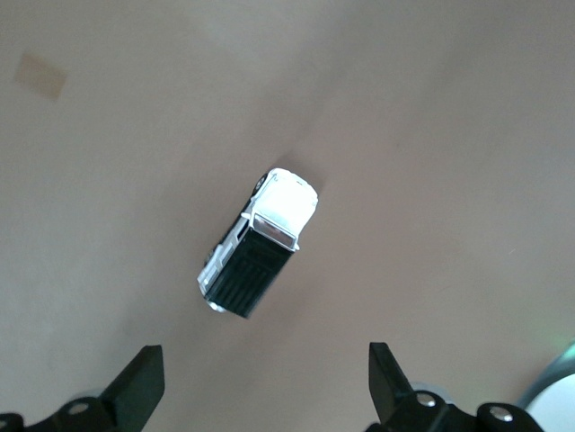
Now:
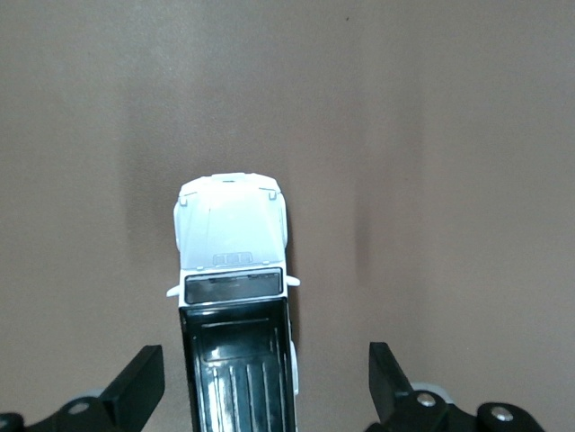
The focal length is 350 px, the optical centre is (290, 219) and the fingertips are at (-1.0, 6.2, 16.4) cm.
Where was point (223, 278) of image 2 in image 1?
[270, 225]
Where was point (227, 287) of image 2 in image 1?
[270, 229]
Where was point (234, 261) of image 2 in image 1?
[279, 221]
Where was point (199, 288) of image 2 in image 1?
[258, 223]
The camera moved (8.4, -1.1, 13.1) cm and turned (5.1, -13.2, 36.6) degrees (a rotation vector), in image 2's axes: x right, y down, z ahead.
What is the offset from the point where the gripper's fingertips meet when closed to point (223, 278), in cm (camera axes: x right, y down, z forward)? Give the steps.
Match in image 1: (270, 225)
Lens distortion: small
Corrected for the turn = (270, 225) rotated by (-5.1, 13.2, -36.6) degrees = (364, 240)
Parallax in x = 364 - 223 = 141 px
Pixels from centre = 364 - 290 = 74 px
Depth = (focal length * move right - pixels from centre * move ahead) / parallax = (350 * 8.4 - 74 * 13.1) / 141 = (2940 - 969.4) / 141 = 1970.6 / 141 = 14.0 cm
Right of the camera = (x - centre x) * depth / focal length = (223 - 290) * 14.0 / 350 = -2.7 cm
Down from the camera = (y - centre y) * depth / focal length = (278 - 219) * 14.0 / 350 = 2.4 cm
From the fingertips = (right, down, depth) - fingertips = (-2.7, 2.4, 14.0) - (-1.0, 6.2, 16.4) = (-1.7, -3.8, -2.4) cm
Would the fingertips close on that exact spot? no
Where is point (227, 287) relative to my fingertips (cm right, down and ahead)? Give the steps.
Match in image 1: (270, 229)
Lens distortion: small
Corrected for the turn = (270, 229) rotated by (-5.1, 13.2, -36.6) degrees = (366, 244)
Parallax in x = 366 - 227 = 139 px
Pixels from centre = 366 - 290 = 76 px
Depth = (focal length * move right - pixels from centre * move ahead) / parallax = (350 * 8.4 - 76 * 13.1) / 139 = (2940 - 995.6) / 139 = 1944.4 / 139 = 14.0 cm
Right of the camera = (x - centre x) * depth / focal length = (227 - 290) * 14.0 / 350 = -2.5 cm
Down from the camera = (y - centre y) * depth / focal length = (287 - 219) * 14.0 / 350 = 2.7 cm
From the fingertips = (right, down, depth) - fingertips = (-2.5, 2.7, 14.0) - (-1.0, 6.2, 16.4) = (-1.5, -3.5, -2.4) cm
Would the fingertips close on that exact spot? no
